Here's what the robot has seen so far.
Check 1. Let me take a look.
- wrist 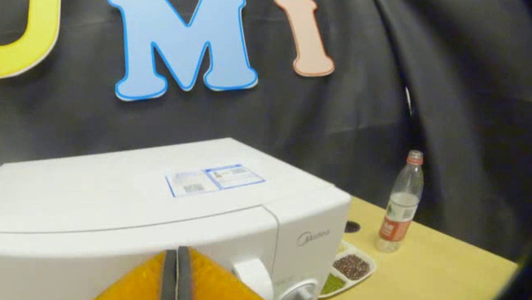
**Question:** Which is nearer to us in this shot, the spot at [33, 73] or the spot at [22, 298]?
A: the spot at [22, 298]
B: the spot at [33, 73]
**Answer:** A

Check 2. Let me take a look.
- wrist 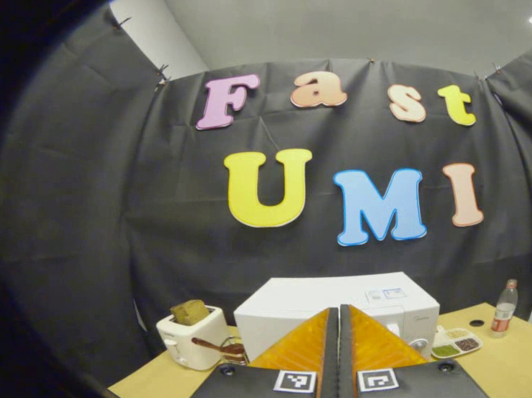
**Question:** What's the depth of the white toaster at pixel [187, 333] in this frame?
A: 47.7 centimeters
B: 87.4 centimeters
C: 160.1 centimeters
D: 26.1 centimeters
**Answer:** A

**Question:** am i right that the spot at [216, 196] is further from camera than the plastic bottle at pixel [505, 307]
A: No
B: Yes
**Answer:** B

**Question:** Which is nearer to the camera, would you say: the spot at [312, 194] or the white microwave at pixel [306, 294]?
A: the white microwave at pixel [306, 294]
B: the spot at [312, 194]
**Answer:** A

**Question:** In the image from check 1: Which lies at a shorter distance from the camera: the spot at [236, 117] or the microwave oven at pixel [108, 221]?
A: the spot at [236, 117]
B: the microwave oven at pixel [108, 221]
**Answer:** B

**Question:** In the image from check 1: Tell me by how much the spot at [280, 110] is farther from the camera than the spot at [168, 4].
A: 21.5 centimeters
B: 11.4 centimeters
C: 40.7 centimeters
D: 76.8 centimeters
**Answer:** A

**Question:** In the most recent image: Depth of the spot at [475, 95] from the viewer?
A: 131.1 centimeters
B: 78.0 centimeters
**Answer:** B

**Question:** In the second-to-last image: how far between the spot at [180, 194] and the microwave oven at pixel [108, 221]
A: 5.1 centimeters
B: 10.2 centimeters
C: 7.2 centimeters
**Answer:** C

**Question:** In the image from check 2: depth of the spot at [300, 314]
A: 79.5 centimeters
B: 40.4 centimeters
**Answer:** B

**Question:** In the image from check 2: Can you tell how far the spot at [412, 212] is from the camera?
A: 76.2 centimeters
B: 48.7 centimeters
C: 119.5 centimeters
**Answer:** A

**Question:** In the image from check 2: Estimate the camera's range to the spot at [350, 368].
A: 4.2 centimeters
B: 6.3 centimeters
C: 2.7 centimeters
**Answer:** B

